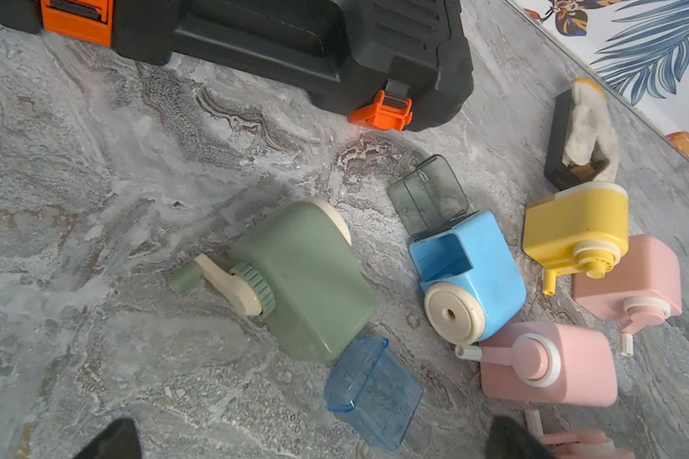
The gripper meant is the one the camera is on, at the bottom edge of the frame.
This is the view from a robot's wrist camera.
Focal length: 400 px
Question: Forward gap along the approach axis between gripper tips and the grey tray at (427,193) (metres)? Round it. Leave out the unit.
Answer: 0.28

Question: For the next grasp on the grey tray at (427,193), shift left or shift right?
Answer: right

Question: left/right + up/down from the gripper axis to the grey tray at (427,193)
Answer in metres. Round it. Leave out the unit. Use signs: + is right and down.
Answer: (+0.10, +0.06)

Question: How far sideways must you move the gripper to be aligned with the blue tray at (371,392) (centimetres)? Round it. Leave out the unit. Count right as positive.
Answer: +4

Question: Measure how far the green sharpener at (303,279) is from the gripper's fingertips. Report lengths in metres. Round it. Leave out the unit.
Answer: 0.14

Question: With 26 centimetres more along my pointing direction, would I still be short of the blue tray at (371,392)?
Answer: No

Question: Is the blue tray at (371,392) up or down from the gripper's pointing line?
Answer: down

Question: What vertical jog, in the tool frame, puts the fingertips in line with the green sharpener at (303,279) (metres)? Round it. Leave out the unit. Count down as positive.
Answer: +0.05

